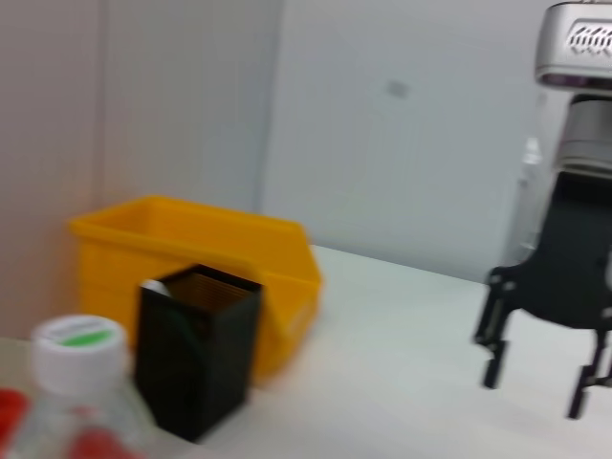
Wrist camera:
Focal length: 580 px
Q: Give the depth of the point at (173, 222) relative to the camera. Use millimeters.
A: 656 millimeters
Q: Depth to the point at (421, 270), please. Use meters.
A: 0.89 meters
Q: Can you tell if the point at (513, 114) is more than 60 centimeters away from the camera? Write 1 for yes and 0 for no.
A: 1
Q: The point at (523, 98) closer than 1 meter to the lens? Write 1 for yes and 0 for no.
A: 1
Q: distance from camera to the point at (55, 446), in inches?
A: 8 inches
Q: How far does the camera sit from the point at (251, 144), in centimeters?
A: 93 centimeters
